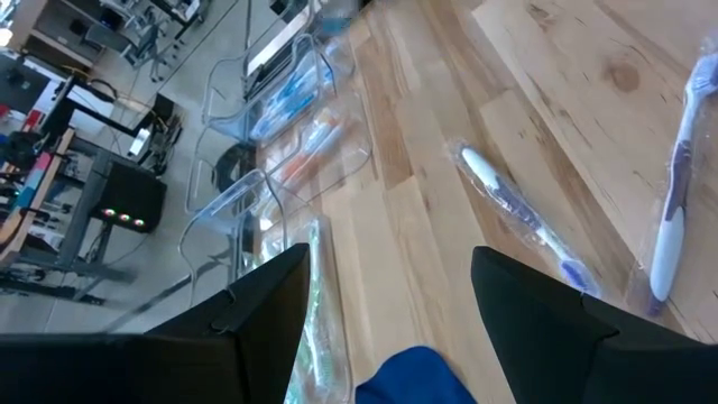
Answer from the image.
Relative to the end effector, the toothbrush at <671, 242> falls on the right.
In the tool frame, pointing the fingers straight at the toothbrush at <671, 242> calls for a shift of 0.190 m to the right and 0.047 m down.
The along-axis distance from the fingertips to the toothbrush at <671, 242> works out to 0.115 m.
